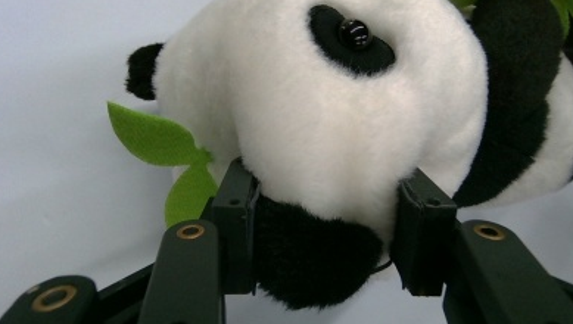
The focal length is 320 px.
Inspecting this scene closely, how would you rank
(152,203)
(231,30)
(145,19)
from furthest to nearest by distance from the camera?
(145,19)
(152,203)
(231,30)

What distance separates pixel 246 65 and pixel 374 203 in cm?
5.9

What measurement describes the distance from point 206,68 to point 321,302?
9.0 cm

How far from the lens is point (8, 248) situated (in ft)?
0.417

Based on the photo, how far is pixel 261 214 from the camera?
3.35 inches

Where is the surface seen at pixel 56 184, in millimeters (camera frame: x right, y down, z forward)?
(-102, 10, 143)

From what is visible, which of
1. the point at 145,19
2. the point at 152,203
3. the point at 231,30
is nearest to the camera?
the point at 231,30

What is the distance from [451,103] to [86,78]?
17.5cm

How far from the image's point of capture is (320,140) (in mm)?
96

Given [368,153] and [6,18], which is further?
[6,18]

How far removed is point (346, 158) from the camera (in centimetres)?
9.7

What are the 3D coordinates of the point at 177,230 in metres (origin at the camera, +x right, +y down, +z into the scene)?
(-0.025, 0.016, 0.073)

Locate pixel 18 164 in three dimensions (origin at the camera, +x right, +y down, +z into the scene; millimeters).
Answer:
(-117, 1, 141)

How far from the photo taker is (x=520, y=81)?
4.99 inches

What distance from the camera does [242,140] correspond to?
0.297 feet

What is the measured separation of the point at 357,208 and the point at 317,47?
0.052m

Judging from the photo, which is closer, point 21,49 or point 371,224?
point 371,224

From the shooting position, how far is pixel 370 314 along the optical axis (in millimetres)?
175

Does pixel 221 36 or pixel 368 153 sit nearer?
pixel 368 153

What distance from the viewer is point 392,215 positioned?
8.5 cm

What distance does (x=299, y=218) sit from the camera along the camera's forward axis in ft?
0.289

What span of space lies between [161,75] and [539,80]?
150mm

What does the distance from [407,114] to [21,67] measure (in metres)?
0.181
